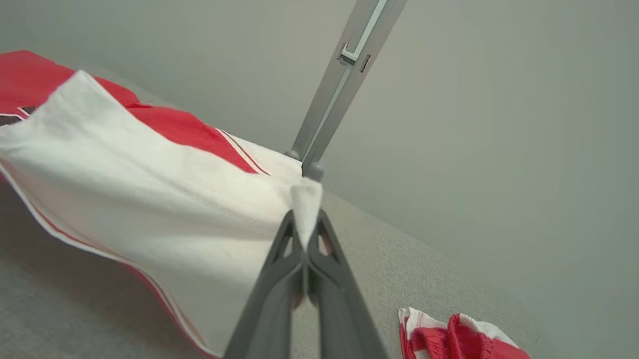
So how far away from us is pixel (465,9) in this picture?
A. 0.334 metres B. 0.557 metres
B.

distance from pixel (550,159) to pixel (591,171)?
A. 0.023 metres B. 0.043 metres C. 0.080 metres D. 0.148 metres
C.

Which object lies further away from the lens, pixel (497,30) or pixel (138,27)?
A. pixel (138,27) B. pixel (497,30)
A.

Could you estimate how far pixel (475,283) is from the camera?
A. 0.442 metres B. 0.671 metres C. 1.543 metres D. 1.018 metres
A.

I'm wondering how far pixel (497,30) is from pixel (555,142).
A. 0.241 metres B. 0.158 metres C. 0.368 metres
A.

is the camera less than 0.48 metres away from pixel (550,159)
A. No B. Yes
A.

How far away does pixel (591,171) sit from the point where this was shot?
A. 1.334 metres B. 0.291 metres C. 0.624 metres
C.

